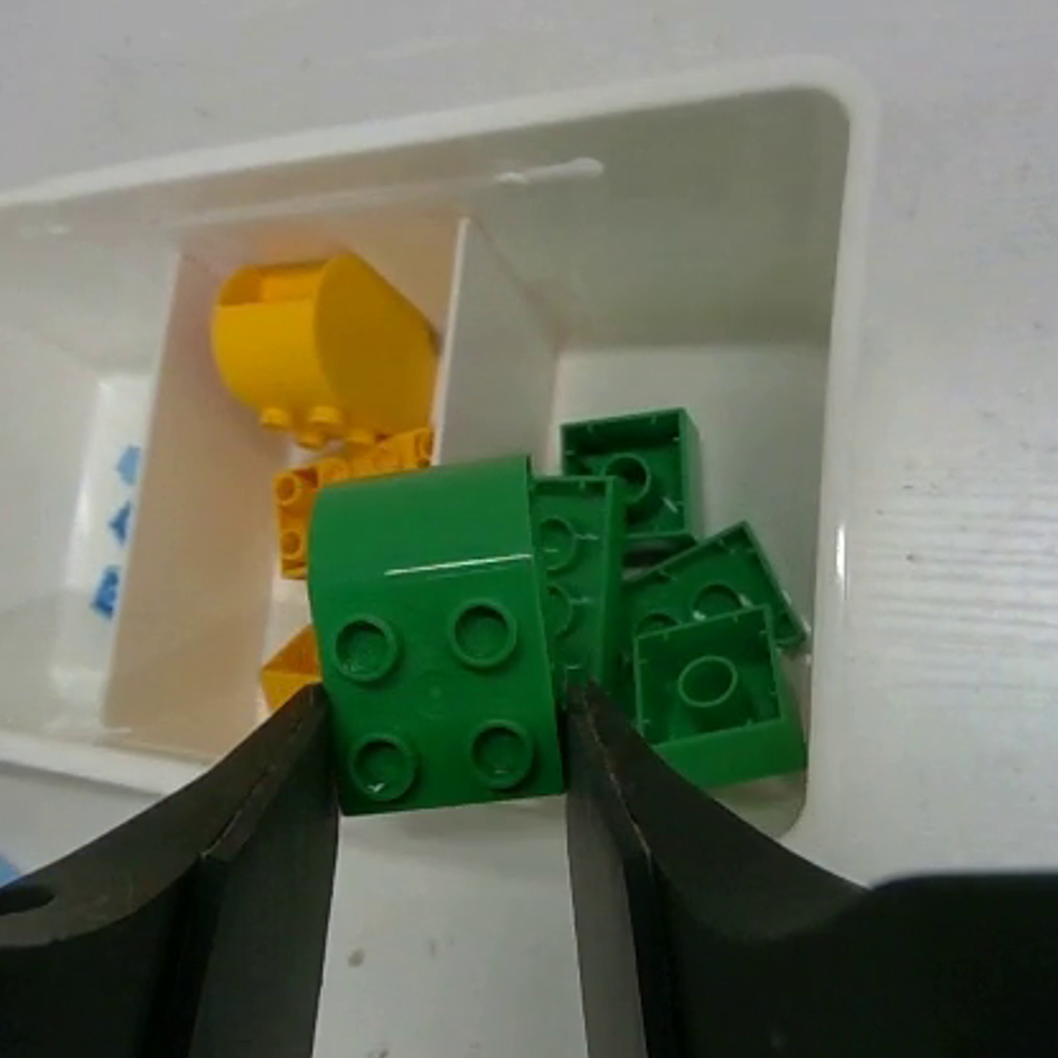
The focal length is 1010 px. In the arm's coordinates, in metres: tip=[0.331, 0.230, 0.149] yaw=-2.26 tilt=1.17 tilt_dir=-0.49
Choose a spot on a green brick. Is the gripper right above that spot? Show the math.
Green brick: pixel (721, 715)
Where the gripper would land: (455, 706)
Gap right in the image ≈ 0.022 m
Gap up in the image ≈ 0.005 m
Image right, in the arm's axes = (cos(yaw), sin(yaw)) = (cos(-2.26), sin(-2.26)) = (-0.636, -0.772)
Image up, in the arm's axes = (-sin(yaw), cos(yaw)) = (0.772, -0.636)
Move = gap right × image right + gap up × image up = 0.022 × (-0.636, -0.772) + 0.005 × (0.772, -0.636) = (-0.010, -0.020) m
Target = tip + move = (0.331, 0.230) + (-0.010, -0.020) = (0.321, 0.210) m
Distance to move = √((-0.010)² + (-0.020)²) = 0.022 m
Lined up (within 0.02 m)? 0.022 ≥ 0.02, so no
